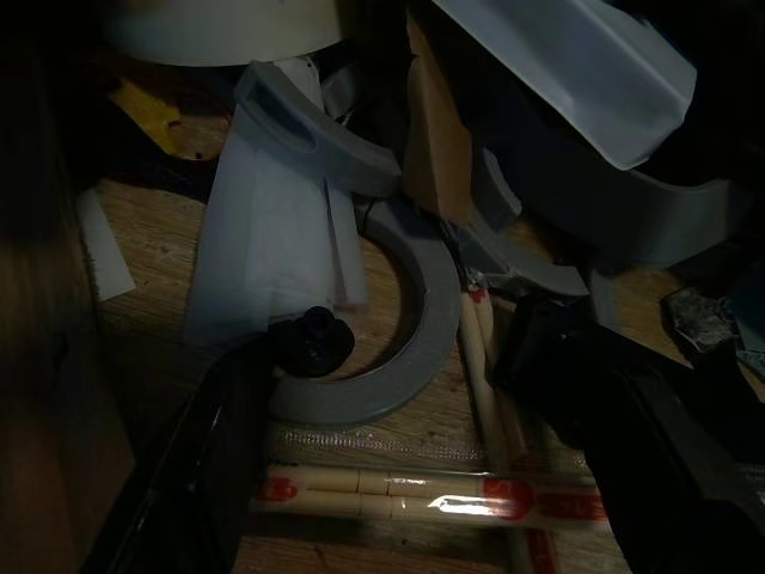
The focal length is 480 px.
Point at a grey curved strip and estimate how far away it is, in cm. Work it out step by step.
Position in the image: (314, 144)
Edge pixels: (239, 83), (389, 194)
Size in the image = √((389 − 239)² + (194 − 83)²) = 187 px
True size ≈ 4.5 cm
Distance = focal length × true size ÷ size in the image = 480 × 4.5 ÷ 187 = 11.6 cm
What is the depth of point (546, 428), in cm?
11.3
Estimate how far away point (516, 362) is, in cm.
11.0
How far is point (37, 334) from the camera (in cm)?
9.2
